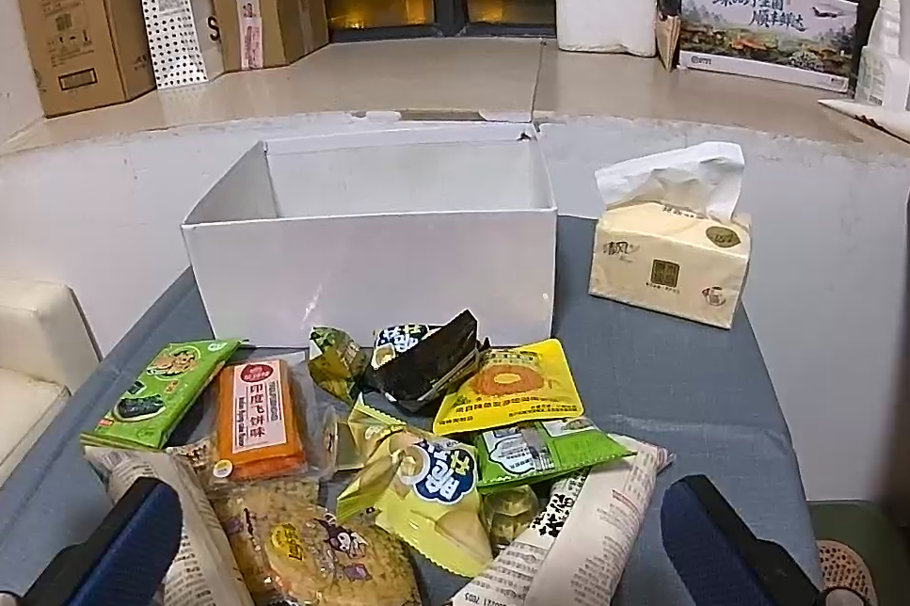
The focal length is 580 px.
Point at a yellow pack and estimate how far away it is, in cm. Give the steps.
Pixel: (518, 385)
Opposite edges: (450, 394), (571, 377)
Apparent span = √((571 - 450)² + (394 - 377)²) = 122 px
Actual span ≈ 8.1 cm
Depth = focal length × actual span / apparent span = 580 × 8.1 / 122 = 38.5 cm
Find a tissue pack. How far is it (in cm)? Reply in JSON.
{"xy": [659, 257], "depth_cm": 44.7}
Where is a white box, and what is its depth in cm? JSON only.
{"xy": [356, 231], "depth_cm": 40.8}
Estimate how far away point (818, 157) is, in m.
0.498
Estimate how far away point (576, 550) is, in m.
0.247
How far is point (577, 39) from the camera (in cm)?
83.0
